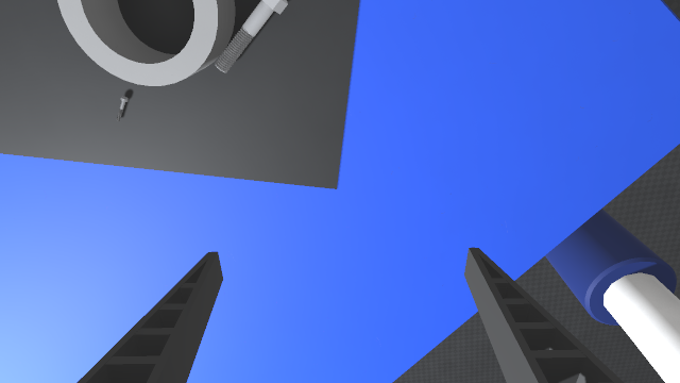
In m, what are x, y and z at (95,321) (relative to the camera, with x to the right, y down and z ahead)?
(-0.284, 0.151, 0.464)

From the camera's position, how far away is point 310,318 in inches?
18.04

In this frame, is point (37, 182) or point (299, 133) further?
point (37, 182)

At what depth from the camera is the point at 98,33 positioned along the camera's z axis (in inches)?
11.07

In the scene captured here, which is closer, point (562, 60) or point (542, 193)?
point (562, 60)

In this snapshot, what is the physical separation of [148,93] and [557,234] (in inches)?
16.14

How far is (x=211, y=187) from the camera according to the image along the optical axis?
1.263 feet

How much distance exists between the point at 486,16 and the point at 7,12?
1.241 ft

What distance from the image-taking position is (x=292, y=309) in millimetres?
452

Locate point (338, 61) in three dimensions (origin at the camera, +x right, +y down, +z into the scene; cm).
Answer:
(-0.1, -10.8, 33.1)

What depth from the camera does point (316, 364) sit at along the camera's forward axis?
1.612 ft

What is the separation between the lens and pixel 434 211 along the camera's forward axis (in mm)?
394

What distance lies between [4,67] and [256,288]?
302 mm

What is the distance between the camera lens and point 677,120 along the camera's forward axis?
351mm

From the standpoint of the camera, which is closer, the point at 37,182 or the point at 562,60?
the point at 562,60

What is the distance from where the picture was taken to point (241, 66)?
13.14 inches

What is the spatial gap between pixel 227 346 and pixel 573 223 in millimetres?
405

